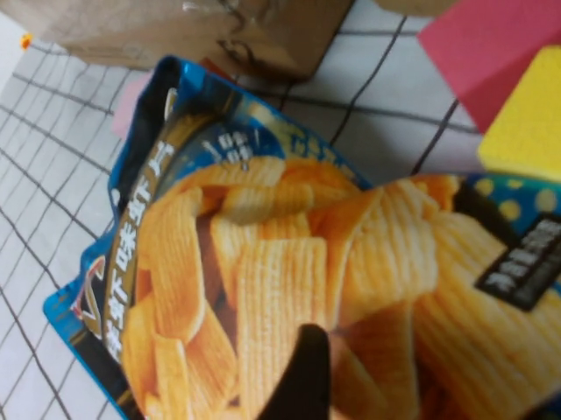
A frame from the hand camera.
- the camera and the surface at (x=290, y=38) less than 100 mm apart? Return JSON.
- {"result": false}
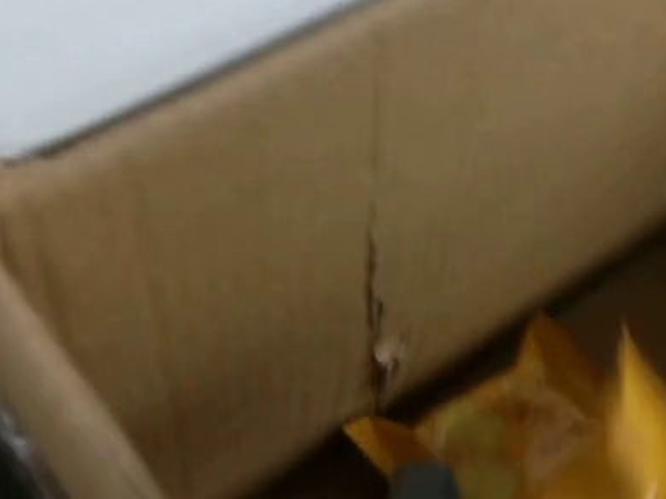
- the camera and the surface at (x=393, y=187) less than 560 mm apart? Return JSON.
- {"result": true}
